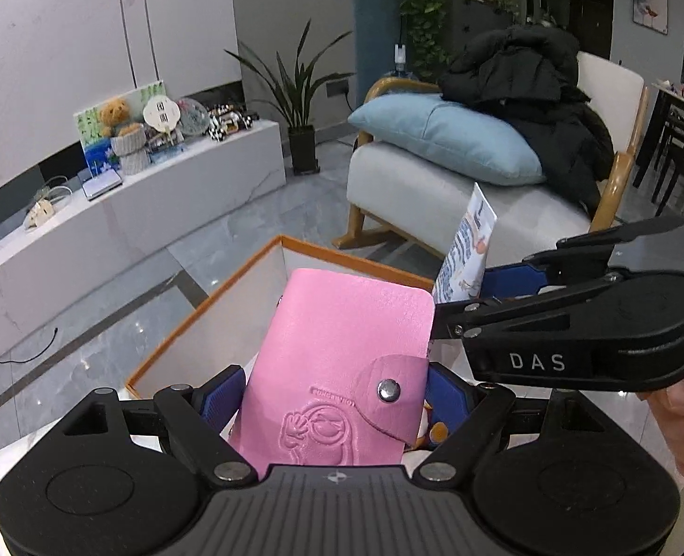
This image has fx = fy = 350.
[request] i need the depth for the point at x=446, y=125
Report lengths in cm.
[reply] 59.7
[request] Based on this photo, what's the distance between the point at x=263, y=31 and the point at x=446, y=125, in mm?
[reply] 1241
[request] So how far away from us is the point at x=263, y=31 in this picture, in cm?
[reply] 130.3
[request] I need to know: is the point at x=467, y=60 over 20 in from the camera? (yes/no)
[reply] Yes.
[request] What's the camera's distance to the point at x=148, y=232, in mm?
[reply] 1153
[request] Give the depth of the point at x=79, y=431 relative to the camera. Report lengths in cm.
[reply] 6.6
